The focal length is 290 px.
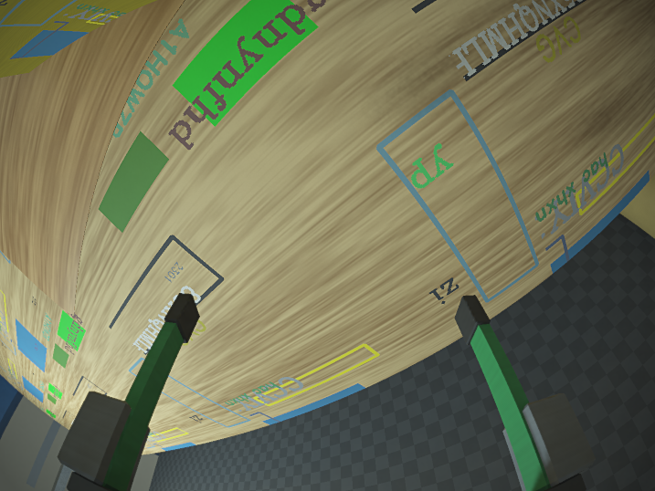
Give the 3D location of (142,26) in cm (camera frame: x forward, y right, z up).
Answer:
(9.6, -9.4, 11.2)

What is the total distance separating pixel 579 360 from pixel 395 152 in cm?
29.8

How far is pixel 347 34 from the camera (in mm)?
107

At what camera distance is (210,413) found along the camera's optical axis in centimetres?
27.8

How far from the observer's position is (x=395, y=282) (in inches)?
6.96

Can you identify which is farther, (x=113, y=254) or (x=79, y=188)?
(x=113, y=254)

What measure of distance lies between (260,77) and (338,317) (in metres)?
0.15

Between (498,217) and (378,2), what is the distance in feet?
0.44

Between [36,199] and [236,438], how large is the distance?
0.59 metres

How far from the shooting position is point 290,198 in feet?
0.49

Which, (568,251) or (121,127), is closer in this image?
(121,127)

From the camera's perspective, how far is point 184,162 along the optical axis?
13.7 cm

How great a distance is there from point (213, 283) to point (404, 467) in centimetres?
30.9

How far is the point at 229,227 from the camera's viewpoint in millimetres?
157

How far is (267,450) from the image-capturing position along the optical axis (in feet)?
1.43

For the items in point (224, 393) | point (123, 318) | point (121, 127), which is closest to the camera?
point (121, 127)

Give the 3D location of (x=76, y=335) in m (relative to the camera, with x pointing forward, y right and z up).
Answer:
(0.220, -0.272, -0.098)

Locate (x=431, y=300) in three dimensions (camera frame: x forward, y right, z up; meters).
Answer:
(0.185, 0.071, -0.037)

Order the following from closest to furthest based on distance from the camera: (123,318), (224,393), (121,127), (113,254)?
(121,127) < (113,254) < (123,318) < (224,393)

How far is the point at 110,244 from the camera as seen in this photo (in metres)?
0.16

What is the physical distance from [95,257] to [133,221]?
0.06 metres

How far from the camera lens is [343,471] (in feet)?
1.04

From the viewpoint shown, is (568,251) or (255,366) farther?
(255,366)
